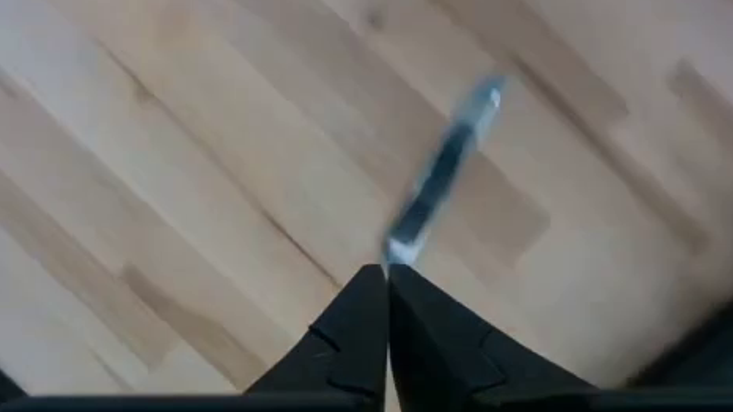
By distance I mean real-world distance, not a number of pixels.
- the spot at <326, 247> / the spot at <532, 87> distance: 122 mm
- farther from lens, the spot at <47, 164> or the spot at <636, 5>: The spot at <47, 164>
- the spot at <507, 253> to the spot at <703, 219> dist: 86 mm
- estimated depth of the spot at <13, 156>: 265 mm
- the spot at <326, 247> depth (from camera): 255 mm
- the spot at <532, 87> depth from viewpoint: 231 mm
- range the spot at <13, 156> to the spot at <636, 5>: 313 mm
- estimated depth of the spot at <703, 219>: 232 mm
